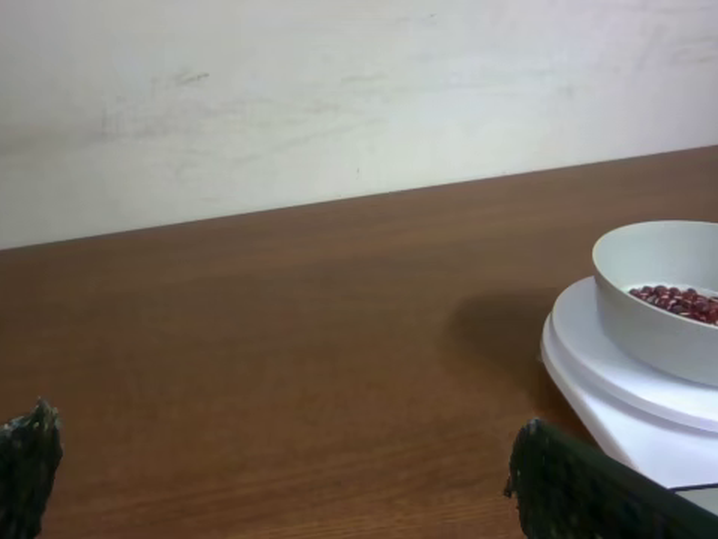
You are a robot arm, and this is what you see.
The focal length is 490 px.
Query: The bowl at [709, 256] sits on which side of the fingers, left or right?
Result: right
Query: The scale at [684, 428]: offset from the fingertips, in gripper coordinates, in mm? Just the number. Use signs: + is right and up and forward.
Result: 205, -113, 120
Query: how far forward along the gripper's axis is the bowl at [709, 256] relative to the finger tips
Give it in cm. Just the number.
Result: 21.2
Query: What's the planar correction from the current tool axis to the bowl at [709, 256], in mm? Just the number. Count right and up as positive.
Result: 268, -56
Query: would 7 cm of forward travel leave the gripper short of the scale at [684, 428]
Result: Yes
